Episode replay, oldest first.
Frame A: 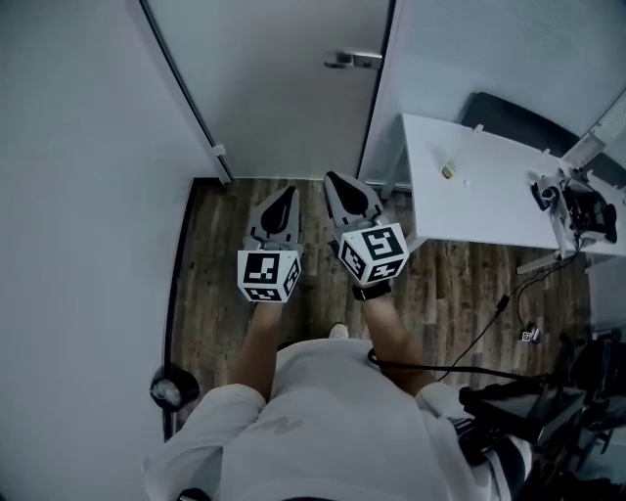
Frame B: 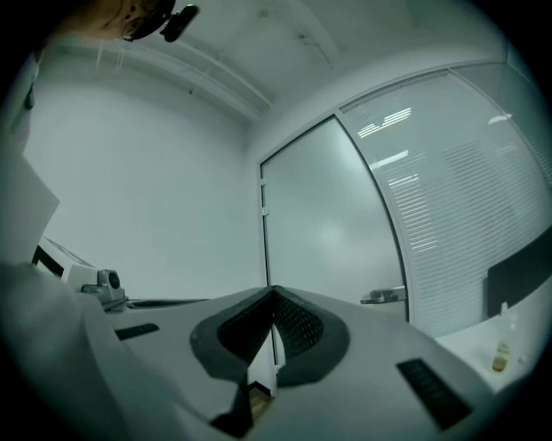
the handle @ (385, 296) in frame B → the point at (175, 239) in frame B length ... 54.7 inches
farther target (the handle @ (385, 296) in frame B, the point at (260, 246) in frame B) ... the point at (260, 246) in frame B
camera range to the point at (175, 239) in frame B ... 33.4 inches
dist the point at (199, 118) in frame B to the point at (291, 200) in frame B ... 64.8 inches
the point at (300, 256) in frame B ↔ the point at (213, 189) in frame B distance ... 41.1 inches
